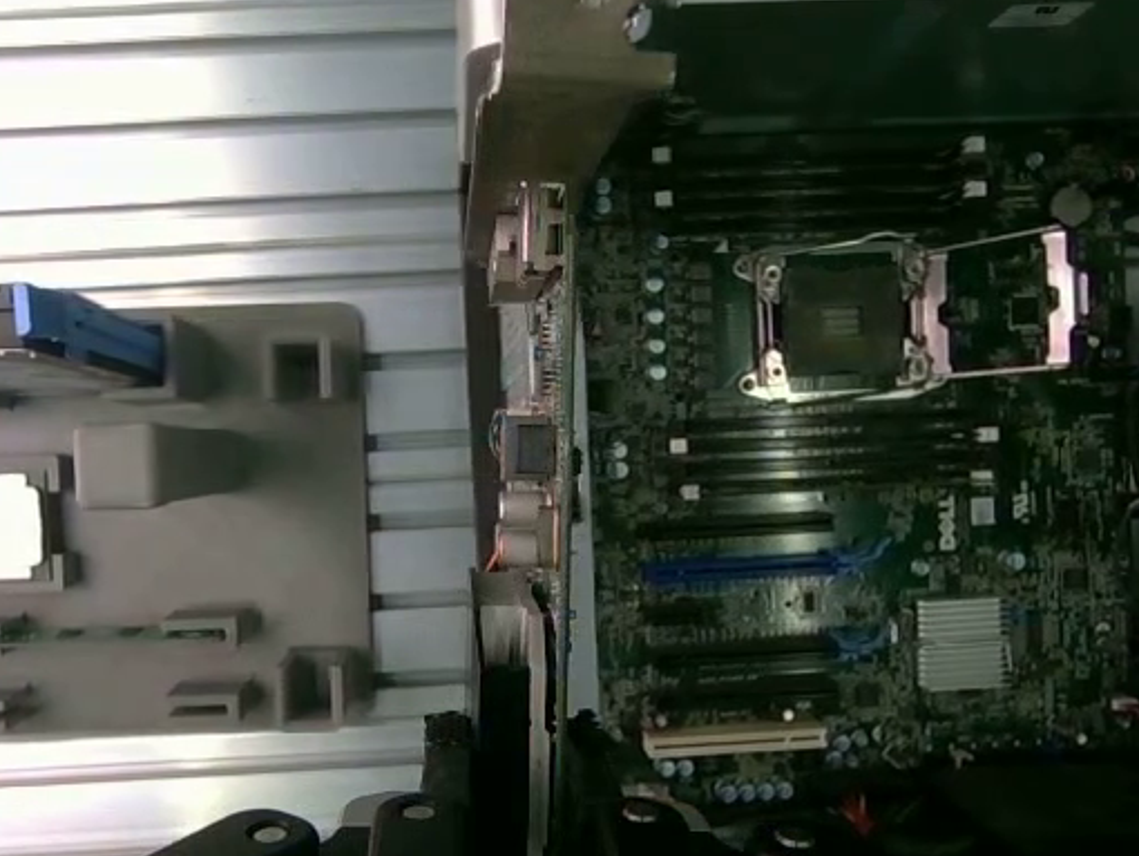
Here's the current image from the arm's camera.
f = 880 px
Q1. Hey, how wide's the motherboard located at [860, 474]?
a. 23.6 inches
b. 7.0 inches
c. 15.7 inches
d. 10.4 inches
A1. d.

